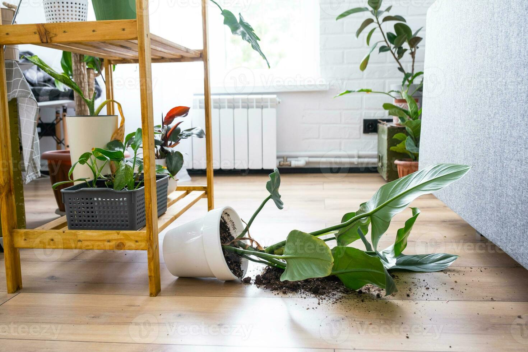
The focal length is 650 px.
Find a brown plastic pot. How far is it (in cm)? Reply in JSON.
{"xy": [60, 171], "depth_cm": 238.6}
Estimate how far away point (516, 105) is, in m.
1.539
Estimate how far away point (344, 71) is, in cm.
333.5
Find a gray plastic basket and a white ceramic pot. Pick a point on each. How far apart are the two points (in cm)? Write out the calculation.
Gray plastic basket: at (110, 206), depth: about 168.9 cm
White ceramic pot: at (201, 247), depth: about 165.6 cm
Difference across the image: about 25.9 cm
Depth difference = 168.9 - 165.6 = 3.3 cm
Distance = sqrt(difference across the image^2 + depth difference^2) = sqrt(25.9^2 + 3.3^2) = 26.1 cm
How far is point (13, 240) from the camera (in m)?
1.669
